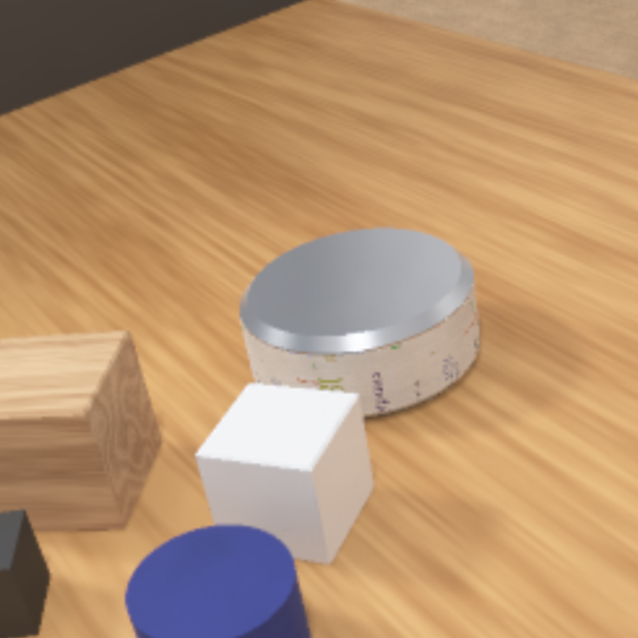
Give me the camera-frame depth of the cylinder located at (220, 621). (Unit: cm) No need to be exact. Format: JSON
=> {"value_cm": 29}
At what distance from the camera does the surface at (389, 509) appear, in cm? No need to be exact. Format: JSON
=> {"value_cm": 36}
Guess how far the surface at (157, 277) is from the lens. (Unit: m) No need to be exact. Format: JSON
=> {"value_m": 0.53}
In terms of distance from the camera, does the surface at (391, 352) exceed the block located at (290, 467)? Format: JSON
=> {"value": true}
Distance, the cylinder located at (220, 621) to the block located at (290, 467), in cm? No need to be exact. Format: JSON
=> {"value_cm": 5}
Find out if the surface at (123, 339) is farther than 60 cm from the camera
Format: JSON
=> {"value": false}
